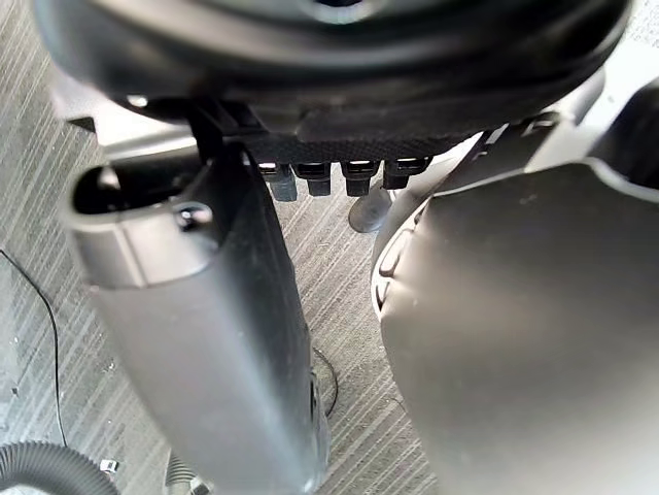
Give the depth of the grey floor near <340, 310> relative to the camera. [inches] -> Maybe 24.6 in.
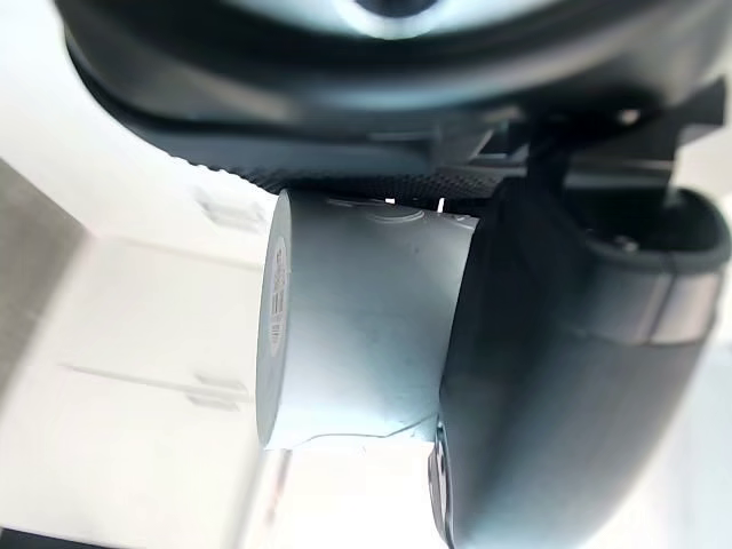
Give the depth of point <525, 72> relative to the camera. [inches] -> Maybe 1.6 in.
